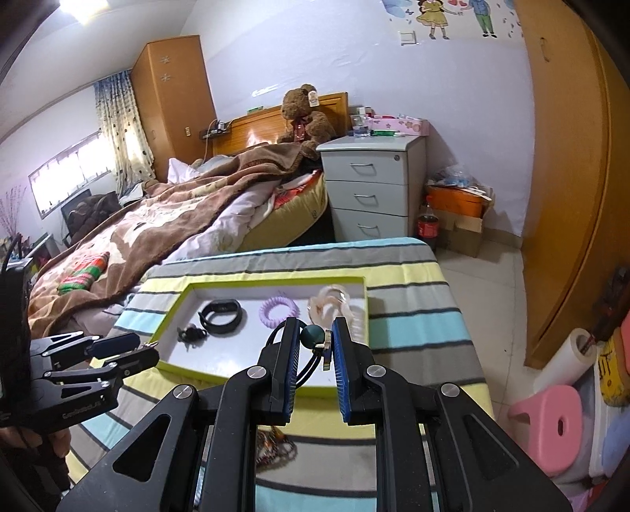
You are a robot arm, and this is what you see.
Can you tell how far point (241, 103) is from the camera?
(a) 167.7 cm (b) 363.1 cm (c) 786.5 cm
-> (a)
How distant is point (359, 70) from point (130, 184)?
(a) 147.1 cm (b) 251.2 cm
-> (b)
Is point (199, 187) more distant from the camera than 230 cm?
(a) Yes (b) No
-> (b)
